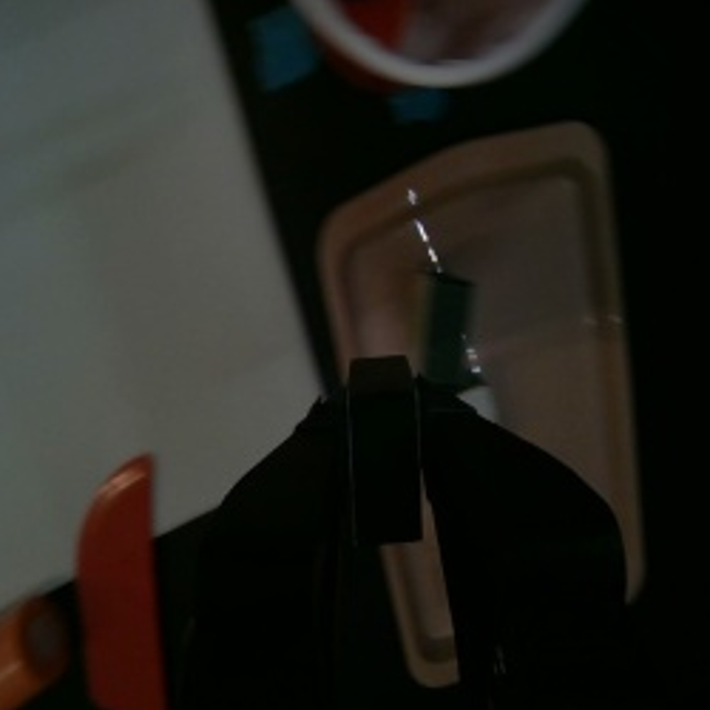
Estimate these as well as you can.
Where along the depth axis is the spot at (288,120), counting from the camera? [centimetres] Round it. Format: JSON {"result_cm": 21}
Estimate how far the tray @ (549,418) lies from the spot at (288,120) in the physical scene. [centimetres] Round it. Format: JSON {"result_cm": 18}
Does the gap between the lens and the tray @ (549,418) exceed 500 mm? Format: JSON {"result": false}
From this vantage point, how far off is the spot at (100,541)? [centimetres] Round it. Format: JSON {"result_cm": 23}
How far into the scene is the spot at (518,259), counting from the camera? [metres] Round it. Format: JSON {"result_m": 0.23}
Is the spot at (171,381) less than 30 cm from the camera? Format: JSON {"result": true}
